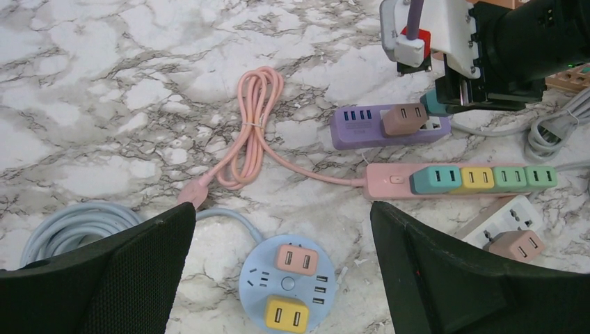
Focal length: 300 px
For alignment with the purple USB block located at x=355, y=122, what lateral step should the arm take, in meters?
right: 0.084
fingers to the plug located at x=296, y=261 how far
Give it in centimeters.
16.2
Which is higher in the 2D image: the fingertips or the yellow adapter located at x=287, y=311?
The fingertips.
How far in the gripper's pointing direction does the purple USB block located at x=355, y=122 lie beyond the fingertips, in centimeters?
21.6
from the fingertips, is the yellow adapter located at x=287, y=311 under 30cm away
Yes.
